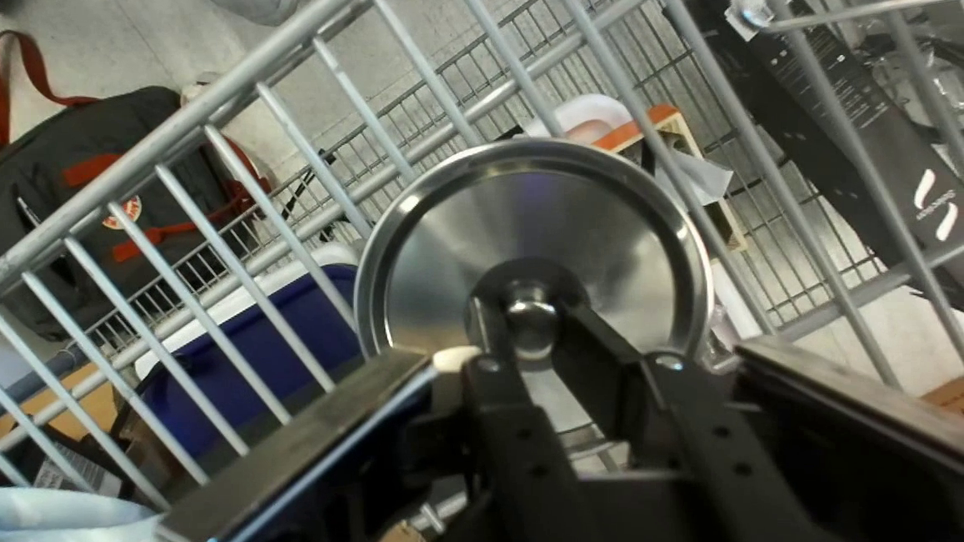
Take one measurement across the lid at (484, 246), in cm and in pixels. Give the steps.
Physical span ≈ 10.3 cm
Opposite edges: (366, 247), (702, 246)
Span in the image = sqrt((702 - 366)^2 + (247 - 246)^2) = 336 px
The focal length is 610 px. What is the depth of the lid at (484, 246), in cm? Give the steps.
Distance from the camera = focal length * physical span / span in the image = 610 * 10.3 / 336 = 18.7 cm
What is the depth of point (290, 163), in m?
0.919
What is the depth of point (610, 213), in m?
0.186
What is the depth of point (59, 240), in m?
0.195
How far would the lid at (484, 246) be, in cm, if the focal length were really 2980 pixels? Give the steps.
Distance from the camera = focal length * physical span / span in the image = 2980 * 10.3 / 336 = 91.4 cm
